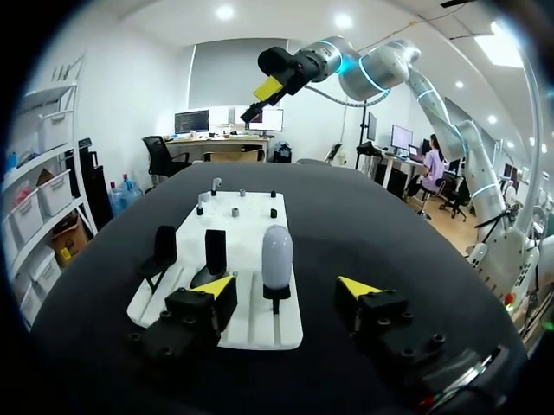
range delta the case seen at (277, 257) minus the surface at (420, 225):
-182 mm
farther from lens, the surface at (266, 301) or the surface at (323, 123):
The surface at (323, 123)
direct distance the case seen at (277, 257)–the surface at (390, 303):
82 mm
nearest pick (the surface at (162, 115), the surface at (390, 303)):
The surface at (390, 303)
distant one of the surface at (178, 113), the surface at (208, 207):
The surface at (178, 113)
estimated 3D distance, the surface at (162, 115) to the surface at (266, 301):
3062 mm
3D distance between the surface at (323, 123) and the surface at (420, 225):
2616 mm
